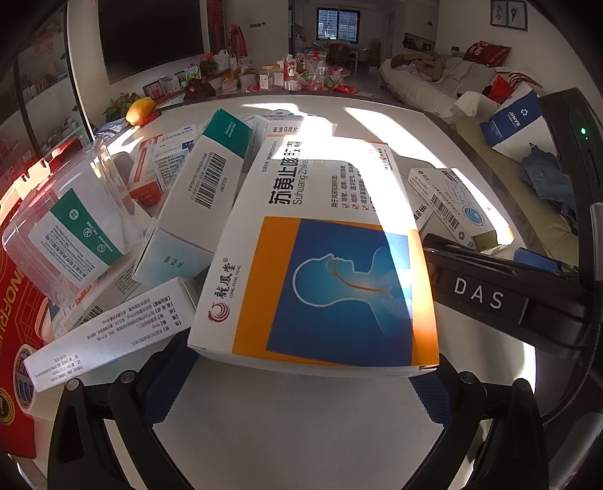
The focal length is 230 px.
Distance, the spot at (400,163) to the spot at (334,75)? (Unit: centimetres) 156.8
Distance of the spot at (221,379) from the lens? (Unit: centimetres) 10.1
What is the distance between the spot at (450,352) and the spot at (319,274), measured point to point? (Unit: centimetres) 10.0
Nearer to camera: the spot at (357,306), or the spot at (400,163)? spot at (357,306)
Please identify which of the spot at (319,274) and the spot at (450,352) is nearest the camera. spot at (319,274)
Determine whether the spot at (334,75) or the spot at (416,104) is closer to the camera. spot at (334,75)
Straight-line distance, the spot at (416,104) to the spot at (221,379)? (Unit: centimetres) 220.1
